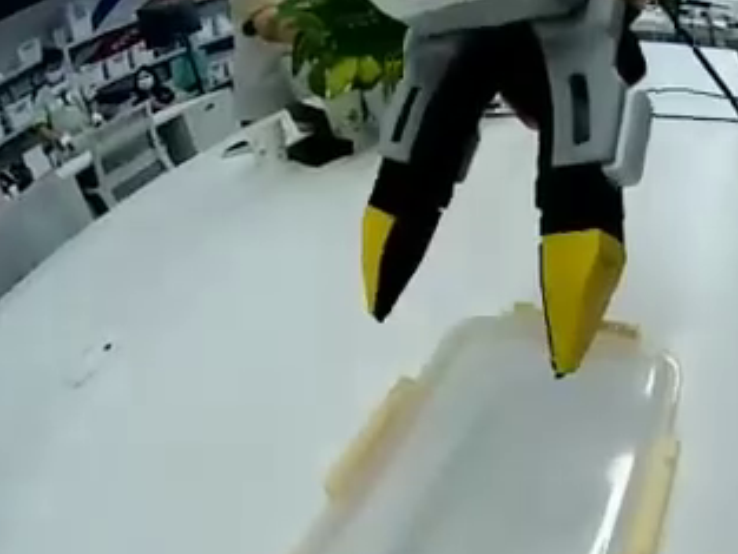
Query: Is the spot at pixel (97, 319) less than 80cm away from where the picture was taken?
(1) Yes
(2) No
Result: (1) Yes
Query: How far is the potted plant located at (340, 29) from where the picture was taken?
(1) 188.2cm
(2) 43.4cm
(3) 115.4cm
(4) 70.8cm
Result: (4) 70.8cm
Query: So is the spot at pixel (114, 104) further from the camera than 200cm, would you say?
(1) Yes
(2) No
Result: (1) Yes
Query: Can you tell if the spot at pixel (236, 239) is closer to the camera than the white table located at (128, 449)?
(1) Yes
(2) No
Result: (2) No
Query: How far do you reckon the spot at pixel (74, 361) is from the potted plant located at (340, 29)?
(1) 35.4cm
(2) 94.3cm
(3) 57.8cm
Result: (3) 57.8cm
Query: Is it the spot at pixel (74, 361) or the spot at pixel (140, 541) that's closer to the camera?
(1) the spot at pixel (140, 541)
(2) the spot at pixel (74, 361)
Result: (1) the spot at pixel (140, 541)
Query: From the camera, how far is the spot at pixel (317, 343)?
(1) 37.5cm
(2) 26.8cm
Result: (1) 37.5cm
